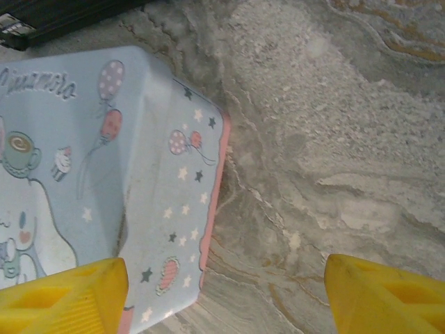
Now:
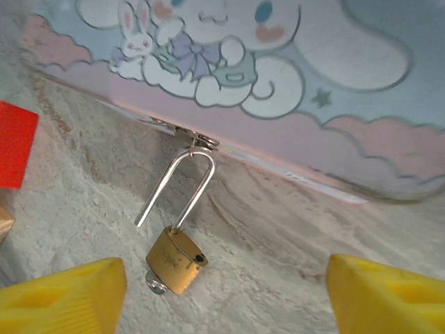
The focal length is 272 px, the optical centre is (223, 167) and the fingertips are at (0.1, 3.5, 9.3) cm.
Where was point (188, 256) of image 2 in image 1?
out of view
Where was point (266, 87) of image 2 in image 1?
[22, 278]
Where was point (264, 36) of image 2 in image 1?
[23, 238]
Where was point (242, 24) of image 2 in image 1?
[14, 228]
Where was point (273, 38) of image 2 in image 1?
[26, 240]
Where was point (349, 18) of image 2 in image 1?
[54, 228]
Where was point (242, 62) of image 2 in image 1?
[14, 258]
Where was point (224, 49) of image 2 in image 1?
[8, 247]
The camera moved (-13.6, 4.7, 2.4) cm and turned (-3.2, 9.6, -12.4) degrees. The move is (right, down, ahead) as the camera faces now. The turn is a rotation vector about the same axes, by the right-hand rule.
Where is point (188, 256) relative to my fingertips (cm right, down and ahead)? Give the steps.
In image 1: out of view, so can't triangulate
Depth by eye ≈ 14.1 cm
Right of the camera = (x − centre x) × depth / focal length = (188 − 223) × 14.1 / 272 = -1.8 cm
Down from the camera = (y − centre y) × depth / focal length = (256 − 167) × 14.1 / 272 = 4.6 cm
Offset = (right, down, depth) − fingertips = (-1.8, 4.6, 14.1) − (0.1, 3.5, 9.3) = (-1.9, 1.1, 4.8) cm
Between the fingers? no
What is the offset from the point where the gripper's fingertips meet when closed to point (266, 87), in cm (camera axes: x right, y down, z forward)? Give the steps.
In image 1: (22, 278)
Lens distortion: small
Corrected for the turn = (22, 278) rotated by (3.2, -9.6, 12.4) degrees = (-76, 220)
Parallax in x = -76 − 266 = -342 px
Pixels from centre = -76 − 223 = -299 px
Depth = (focal length × move right − pixels from centre × move ahead) / parallax = (272 × (-13.6) − (-299) × 2.4) / (-342) = (-3699.2 − (-717.6)) / (-342) = -2981.6 / (-342) = 8.7 cm
Right of the camera = (x − centre x) × depth / focal length = (266 − 223) × 8.7 / 272 = 1.4 cm
Down from the camera = (y − centre y) × depth / focal length = (87 − 167) × 8.7 / 272 = -2.6 cm
Offset = (right, down, depth) − fingertips = (1.4, -2.6, 8.7) − (0.1, 3.5, 9.3) = (1.3, -6.1, -0.6) cm
Between the fingers? no
